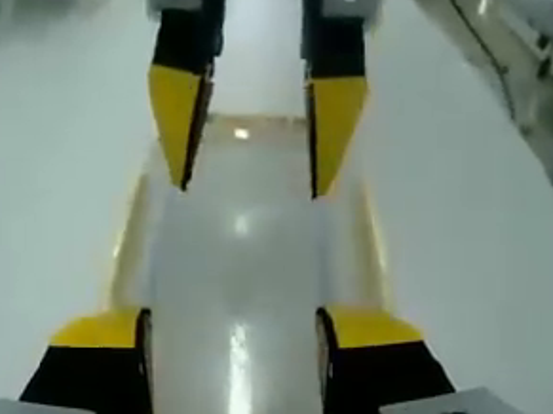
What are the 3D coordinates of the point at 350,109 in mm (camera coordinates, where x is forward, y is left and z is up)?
(156, -30, 38)

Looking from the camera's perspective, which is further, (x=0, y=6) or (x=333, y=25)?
(x=0, y=6)

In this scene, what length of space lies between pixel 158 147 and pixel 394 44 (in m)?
0.314

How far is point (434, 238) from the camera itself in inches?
10.59

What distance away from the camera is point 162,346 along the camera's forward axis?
0.205m

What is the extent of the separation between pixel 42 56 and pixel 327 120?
14.41 inches

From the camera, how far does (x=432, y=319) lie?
23.0 cm

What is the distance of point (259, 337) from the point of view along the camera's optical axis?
216 millimetres

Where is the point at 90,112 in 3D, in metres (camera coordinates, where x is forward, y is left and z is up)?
(0.314, 0.161, 0.077)

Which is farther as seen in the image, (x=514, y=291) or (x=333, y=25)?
(x=514, y=291)

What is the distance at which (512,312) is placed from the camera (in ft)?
0.765

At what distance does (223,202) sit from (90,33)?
0.295m

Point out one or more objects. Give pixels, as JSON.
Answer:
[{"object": "clear plastic container", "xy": [240, 242]}]

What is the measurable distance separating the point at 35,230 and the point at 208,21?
186 mm

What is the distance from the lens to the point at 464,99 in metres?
0.384

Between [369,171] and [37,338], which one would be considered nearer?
[37,338]

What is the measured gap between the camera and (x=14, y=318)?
0.641 ft

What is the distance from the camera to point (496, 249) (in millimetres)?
265
